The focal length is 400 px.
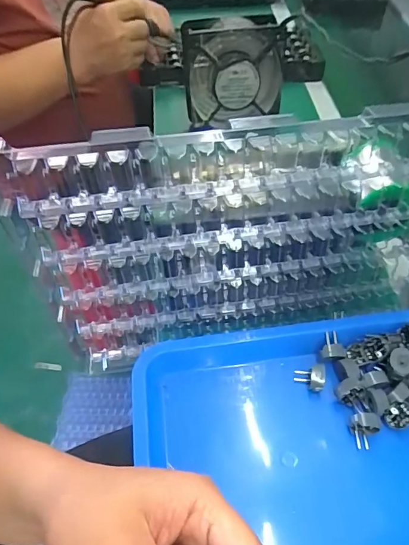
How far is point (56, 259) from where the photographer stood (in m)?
0.33

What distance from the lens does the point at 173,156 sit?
0.30m

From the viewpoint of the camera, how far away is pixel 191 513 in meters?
0.18

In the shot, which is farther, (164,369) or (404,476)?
(164,369)

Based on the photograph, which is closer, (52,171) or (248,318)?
(52,171)

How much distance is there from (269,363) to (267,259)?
0.393 feet

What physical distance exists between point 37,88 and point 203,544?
67.7 centimetres

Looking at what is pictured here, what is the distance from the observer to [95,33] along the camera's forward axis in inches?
25.63

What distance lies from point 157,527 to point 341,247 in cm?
28.4

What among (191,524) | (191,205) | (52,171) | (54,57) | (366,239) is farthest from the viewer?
(54,57)

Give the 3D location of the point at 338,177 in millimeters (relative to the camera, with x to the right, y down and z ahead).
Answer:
(106, -72, 320)

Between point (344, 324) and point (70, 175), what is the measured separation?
29.4cm

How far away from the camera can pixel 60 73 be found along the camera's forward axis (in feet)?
2.22

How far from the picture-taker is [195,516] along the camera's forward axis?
181 millimetres

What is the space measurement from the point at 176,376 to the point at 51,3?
67.1 centimetres

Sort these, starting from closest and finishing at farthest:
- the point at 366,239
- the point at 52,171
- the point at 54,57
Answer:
the point at 52,171 → the point at 366,239 → the point at 54,57

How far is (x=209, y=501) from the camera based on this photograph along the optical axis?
184mm

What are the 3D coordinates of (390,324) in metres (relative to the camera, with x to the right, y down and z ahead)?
(0.202, 0.057, 0.411)

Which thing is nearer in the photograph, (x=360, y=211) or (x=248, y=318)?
(x=360, y=211)

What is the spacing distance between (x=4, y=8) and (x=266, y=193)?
21.52 inches

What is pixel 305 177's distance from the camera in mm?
317

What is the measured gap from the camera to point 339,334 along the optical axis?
0.42 m

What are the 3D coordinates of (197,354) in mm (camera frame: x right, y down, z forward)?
(-7, 87, 410)
